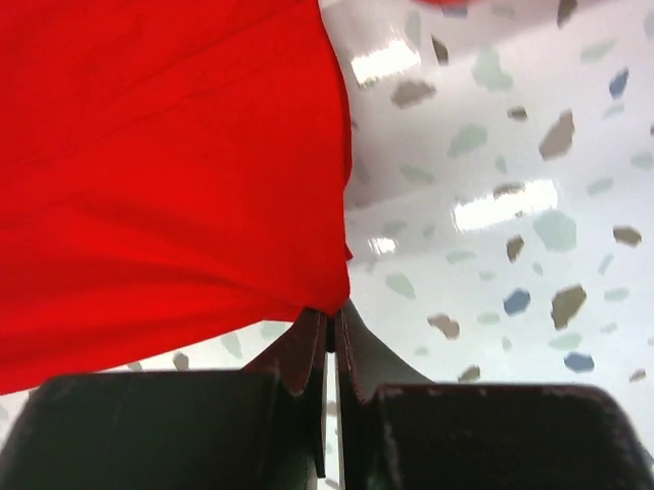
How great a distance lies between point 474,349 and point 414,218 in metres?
0.09

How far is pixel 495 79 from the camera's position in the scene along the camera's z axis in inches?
7.30

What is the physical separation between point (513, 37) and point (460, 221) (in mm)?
88

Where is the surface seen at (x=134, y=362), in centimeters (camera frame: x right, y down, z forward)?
(-13.7, 7.6, 27.3)

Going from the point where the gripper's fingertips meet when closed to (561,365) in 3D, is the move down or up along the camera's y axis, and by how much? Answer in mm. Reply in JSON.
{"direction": "down", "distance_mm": 47}

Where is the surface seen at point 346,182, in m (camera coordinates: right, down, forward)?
(0.006, -0.037, 0.213)

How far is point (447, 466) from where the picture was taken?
0.03 m

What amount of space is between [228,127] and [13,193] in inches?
5.56

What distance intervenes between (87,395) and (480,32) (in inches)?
8.03

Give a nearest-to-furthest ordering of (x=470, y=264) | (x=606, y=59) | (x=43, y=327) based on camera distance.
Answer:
(x=606, y=59), (x=470, y=264), (x=43, y=327)

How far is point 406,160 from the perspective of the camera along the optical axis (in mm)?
205

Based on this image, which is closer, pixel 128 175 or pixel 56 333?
pixel 128 175

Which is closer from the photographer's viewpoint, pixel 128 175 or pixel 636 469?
pixel 636 469

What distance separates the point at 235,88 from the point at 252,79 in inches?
0.40

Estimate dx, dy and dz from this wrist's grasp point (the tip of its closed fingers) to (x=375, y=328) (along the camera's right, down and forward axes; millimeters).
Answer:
(26, 28, 92)

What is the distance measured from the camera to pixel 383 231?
22.0 centimetres

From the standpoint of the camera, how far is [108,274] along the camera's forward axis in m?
0.24

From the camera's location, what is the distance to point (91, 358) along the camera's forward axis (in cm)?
26.3

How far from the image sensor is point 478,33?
0.18 metres

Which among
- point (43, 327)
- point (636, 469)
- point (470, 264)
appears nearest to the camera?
point (636, 469)

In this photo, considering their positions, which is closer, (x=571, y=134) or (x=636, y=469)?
(x=636, y=469)

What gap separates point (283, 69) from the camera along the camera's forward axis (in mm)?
195

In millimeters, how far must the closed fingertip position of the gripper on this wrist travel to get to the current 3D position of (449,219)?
94

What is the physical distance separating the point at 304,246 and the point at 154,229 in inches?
3.36

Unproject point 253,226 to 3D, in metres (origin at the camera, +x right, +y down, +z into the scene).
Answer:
(-0.044, -0.014, 0.220)

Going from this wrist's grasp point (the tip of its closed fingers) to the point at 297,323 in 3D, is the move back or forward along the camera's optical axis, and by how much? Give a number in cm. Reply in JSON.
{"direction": "back", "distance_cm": 4.1}

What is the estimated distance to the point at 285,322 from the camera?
252mm
